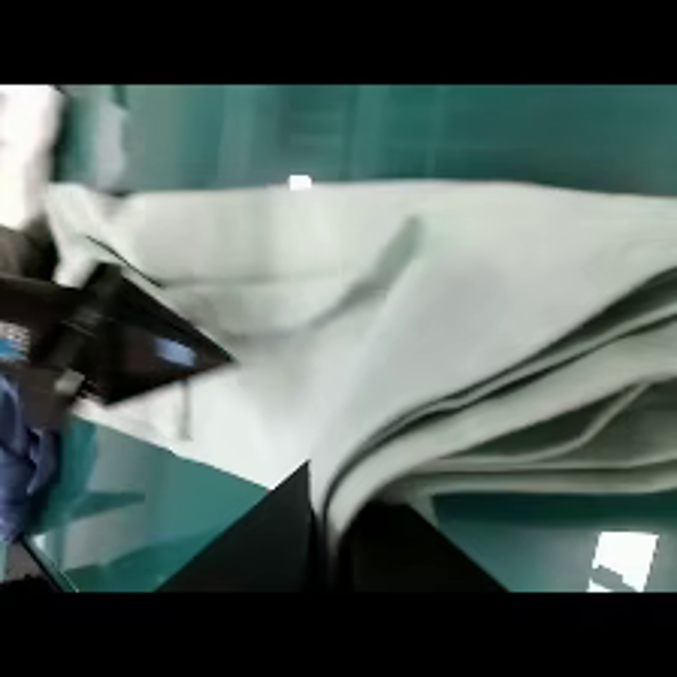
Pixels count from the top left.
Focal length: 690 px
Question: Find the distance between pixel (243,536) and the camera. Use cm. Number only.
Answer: 12.3

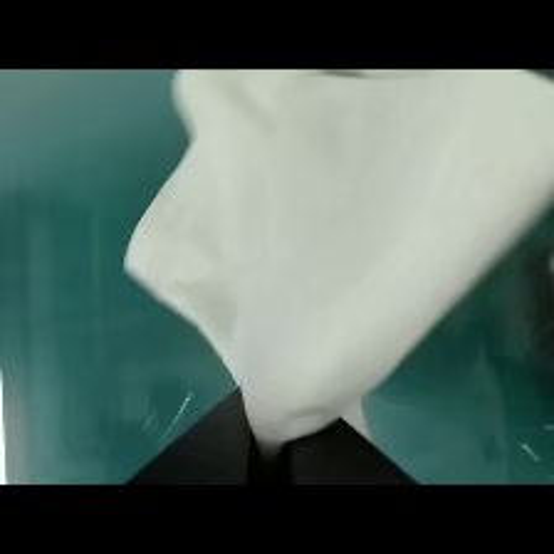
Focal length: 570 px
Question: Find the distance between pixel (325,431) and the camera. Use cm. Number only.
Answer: 12.7

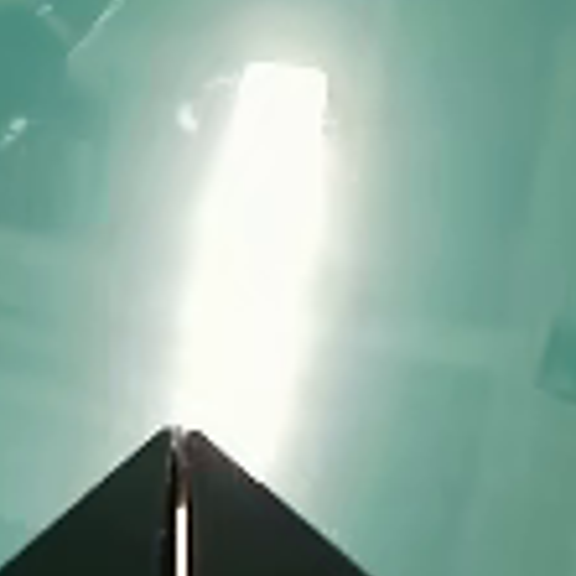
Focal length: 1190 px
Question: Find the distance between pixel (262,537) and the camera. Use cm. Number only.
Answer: 13.0

